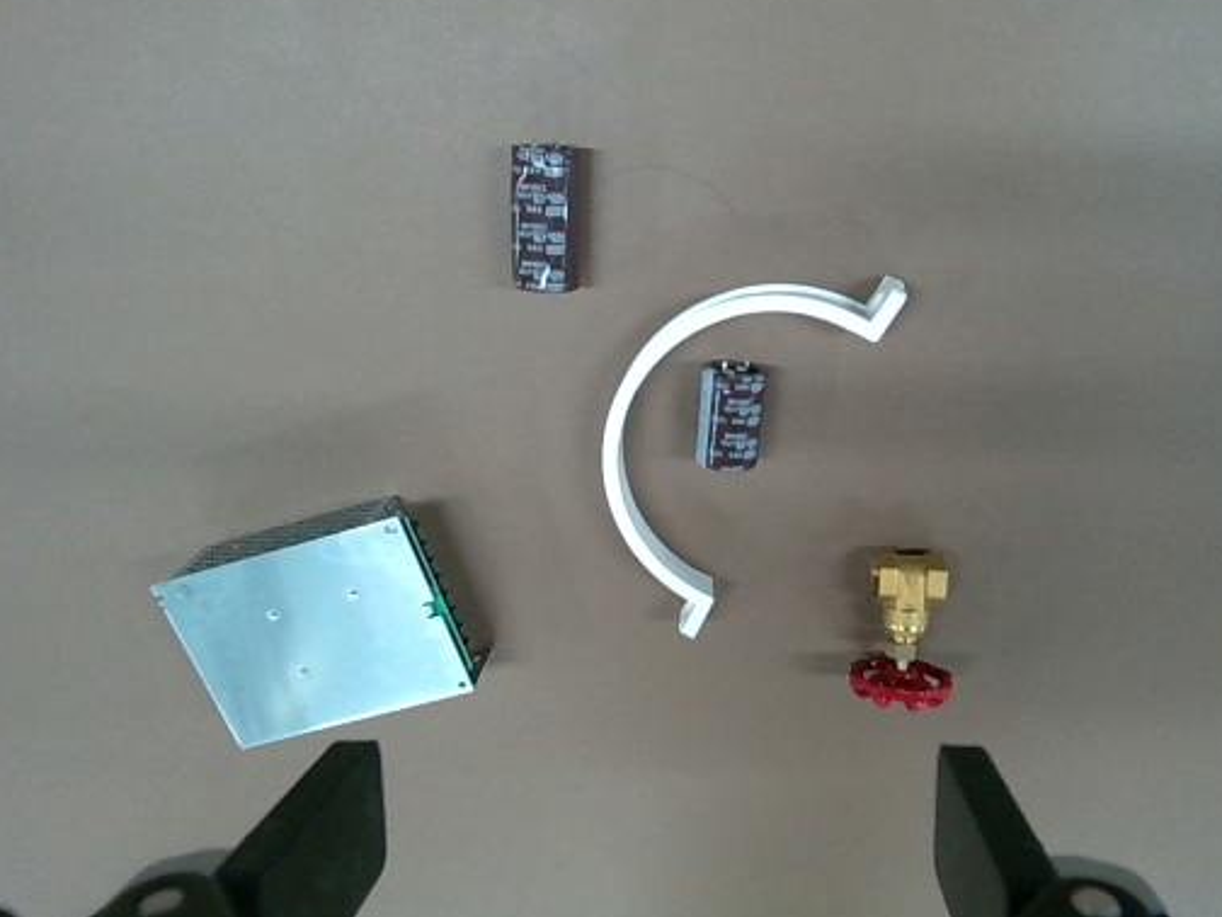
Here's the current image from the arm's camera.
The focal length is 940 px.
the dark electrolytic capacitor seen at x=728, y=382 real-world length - 5.0 centimetres
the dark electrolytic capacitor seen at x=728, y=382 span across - 2.9 centimetres
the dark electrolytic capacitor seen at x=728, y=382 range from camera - 42.4 centimetres
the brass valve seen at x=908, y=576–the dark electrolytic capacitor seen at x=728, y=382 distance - 13.3 centimetres
